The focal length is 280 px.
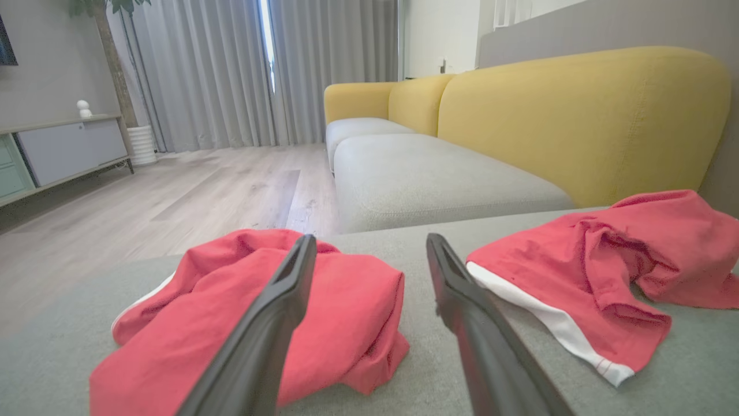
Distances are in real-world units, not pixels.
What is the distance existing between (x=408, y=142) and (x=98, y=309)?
3.743 feet

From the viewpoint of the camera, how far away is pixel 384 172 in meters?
0.812

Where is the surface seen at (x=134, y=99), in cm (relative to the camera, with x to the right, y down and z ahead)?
(-247.6, -128.2, 287.7)

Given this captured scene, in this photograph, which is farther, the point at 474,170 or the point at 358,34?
the point at 358,34

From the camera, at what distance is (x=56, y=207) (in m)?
1.661

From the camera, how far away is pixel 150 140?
8.533 ft

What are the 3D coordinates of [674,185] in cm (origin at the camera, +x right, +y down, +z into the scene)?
(73.0, -8.5, 64.0)

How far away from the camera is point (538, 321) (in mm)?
248

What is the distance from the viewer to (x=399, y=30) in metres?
3.069

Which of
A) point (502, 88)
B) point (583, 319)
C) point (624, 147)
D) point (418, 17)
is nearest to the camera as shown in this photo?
point (583, 319)

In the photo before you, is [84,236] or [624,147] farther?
[84,236]

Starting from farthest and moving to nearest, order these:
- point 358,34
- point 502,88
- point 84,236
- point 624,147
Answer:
point 358,34 > point 84,236 > point 502,88 > point 624,147

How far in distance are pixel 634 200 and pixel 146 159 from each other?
132.46 inches

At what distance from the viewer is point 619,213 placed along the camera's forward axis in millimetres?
300

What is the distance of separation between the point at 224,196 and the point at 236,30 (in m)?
2.252

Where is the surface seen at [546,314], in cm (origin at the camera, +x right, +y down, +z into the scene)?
(15.0, 8.0, 23.6)

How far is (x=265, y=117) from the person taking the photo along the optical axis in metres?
3.289

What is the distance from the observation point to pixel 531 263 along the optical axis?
27.7 cm

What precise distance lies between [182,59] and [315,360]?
3844mm

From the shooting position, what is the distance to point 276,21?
293.9 centimetres

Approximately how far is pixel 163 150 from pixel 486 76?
3.533 metres

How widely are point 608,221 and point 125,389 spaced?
42.3cm

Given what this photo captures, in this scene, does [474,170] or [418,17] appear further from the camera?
[418,17]
